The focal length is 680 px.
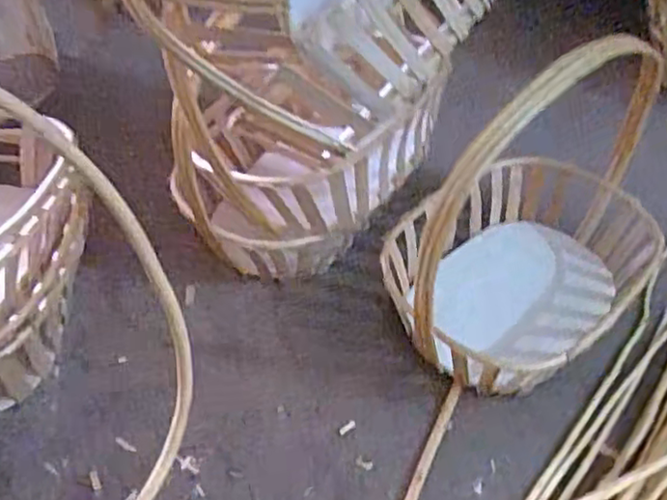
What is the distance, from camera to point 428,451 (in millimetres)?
799

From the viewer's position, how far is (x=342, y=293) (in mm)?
950

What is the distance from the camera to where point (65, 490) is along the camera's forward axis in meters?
0.810

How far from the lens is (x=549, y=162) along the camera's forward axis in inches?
39.58

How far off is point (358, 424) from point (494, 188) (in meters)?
0.416

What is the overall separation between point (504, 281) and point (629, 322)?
181mm

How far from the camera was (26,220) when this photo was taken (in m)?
0.761

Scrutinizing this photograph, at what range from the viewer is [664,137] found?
1368mm

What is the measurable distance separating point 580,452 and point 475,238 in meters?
0.341

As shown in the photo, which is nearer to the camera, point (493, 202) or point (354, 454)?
point (354, 454)

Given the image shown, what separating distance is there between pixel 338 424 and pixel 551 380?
0.905ft

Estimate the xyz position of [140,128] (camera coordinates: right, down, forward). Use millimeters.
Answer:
(-411, -260, 1470)

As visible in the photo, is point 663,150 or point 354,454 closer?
point 354,454

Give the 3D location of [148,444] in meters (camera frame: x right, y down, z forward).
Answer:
(-0.220, 0.231, 0.838)

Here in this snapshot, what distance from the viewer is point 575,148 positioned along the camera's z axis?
0.985 m

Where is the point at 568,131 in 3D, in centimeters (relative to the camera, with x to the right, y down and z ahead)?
(34.5, -17.4, 96.8)

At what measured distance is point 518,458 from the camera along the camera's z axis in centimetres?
79.4

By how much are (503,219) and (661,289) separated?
253 mm

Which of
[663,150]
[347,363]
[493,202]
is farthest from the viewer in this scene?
[663,150]

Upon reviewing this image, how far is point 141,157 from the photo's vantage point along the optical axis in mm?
1489

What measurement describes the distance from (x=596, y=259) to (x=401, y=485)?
1.519ft

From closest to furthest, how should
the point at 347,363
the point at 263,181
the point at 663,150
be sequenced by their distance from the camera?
the point at 263,181 → the point at 347,363 → the point at 663,150

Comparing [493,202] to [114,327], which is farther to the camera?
[493,202]
